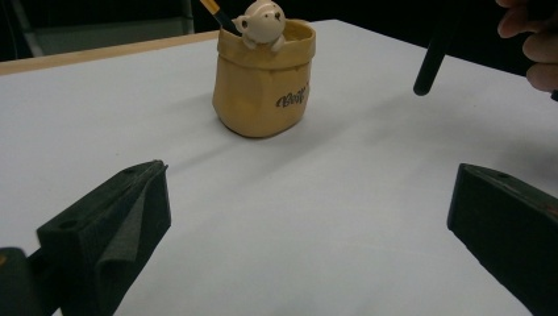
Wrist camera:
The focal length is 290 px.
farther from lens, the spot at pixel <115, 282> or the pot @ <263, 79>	The pot @ <263, 79>
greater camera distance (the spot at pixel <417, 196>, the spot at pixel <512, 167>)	The spot at pixel <512, 167>
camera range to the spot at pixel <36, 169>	7.4 in
